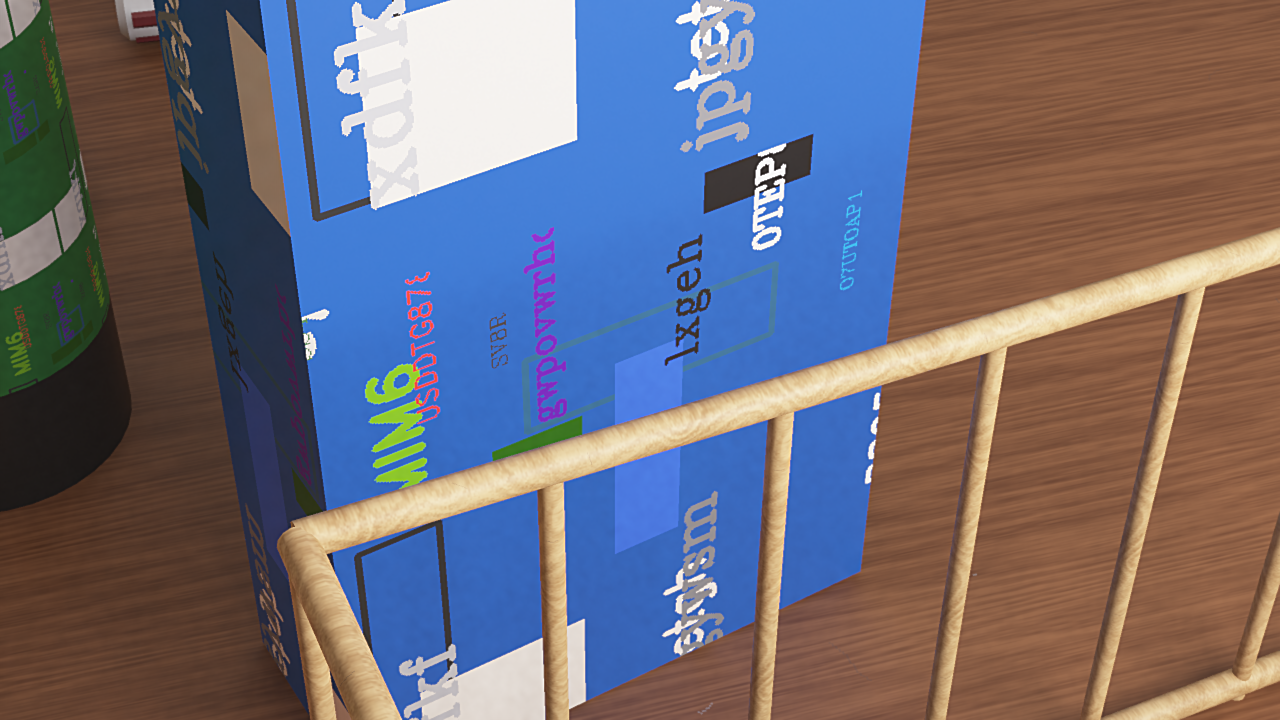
distance camera the surface at (1045, 661)
Use centimetres.
Answer:
51.5 centimeters
distance camera the surface at (330, 254)
Use centimetres.
Answer:
37.6 centimeters
distance camera the surface at (953, 296)
Use centimetres.
Answer:
62.8 centimeters
distance camera the surface at (900, 151)
Use centimetres.
Answer:
44.8 centimeters
